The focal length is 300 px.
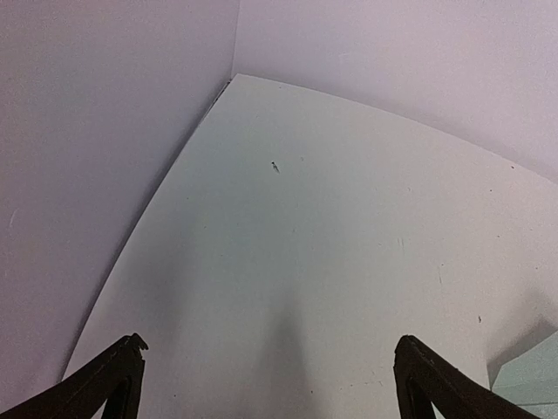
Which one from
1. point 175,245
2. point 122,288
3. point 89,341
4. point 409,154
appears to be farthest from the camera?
point 409,154

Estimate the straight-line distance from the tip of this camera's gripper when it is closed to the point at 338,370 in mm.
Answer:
99

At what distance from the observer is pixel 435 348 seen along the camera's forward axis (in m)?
0.179

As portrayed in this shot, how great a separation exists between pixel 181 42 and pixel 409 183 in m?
0.269

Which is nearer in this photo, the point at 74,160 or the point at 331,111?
the point at 74,160

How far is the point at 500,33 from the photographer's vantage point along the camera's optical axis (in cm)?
29.4

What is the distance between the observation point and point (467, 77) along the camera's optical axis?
0.358 m

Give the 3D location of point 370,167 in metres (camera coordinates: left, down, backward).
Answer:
(-0.111, -0.042, -0.316)

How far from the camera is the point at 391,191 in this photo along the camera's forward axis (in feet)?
0.960

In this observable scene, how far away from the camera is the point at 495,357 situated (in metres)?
0.174

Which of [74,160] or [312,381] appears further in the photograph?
[312,381]

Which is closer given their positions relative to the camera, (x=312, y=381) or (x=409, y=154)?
(x=312, y=381)

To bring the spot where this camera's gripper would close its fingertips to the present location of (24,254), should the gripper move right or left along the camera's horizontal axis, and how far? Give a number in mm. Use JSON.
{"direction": "left", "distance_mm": 109}

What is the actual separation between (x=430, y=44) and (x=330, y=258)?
346mm

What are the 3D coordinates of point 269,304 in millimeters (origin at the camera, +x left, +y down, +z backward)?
(1, 66, -192)

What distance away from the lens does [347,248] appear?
23.4 centimetres

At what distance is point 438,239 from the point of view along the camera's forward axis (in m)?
0.256

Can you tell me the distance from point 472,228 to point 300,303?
22.1cm

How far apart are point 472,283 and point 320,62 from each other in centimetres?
34.9

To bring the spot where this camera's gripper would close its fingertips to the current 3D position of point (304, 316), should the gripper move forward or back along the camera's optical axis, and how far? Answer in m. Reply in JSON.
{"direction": "forward", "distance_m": 0.096}

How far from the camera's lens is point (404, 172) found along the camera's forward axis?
0.320 m

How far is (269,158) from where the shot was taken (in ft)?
0.973

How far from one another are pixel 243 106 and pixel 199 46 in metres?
0.117

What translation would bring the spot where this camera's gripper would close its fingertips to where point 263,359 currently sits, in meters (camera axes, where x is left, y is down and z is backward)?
(0.004, 0.042, -0.073)

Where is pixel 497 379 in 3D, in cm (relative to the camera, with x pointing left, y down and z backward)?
(-18.1, 14.0, -16.1)

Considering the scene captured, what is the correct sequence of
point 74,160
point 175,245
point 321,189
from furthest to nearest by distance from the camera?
1. point 321,189
2. point 175,245
3. point 74,160

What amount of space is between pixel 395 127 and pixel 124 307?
0.397 m
